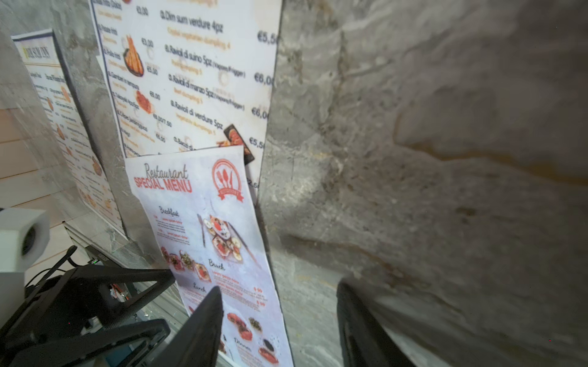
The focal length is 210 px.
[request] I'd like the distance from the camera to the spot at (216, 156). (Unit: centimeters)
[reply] 11 centimeters.
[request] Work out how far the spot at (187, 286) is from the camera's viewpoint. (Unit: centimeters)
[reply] 20 centimeters.
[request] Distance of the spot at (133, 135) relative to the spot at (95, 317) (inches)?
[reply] 6 inches.
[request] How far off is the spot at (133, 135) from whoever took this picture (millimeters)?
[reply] 151 millimeters.
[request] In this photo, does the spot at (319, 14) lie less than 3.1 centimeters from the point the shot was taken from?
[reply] No.
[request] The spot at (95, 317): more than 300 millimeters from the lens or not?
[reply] No.
